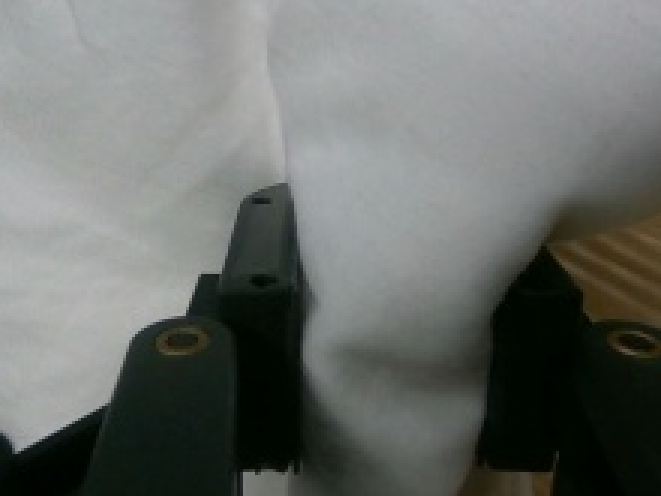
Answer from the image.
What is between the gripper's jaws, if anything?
A fold of soft white fabric is between the jaws.
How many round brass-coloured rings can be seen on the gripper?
Two brass-coloured rings can be seen.
How far is the cloth at pixel (392, 302) to the spot at (611, 278)? I need it in centimeters.
15.8 cm
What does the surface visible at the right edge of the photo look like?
Brown and wood-like, with stripes
